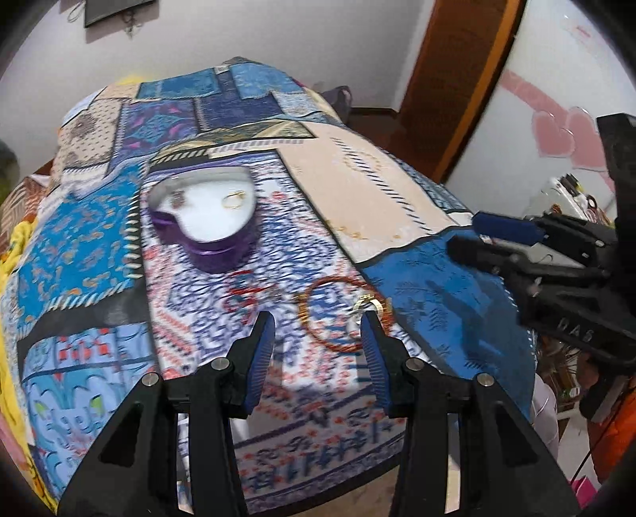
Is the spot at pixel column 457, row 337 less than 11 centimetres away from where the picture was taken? nope
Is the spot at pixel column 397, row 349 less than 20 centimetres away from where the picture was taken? yep
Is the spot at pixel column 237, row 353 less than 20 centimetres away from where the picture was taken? yep
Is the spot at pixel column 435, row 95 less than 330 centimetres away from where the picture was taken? yep
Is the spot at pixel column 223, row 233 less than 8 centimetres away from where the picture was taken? nope
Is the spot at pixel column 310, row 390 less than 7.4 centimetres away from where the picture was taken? nope
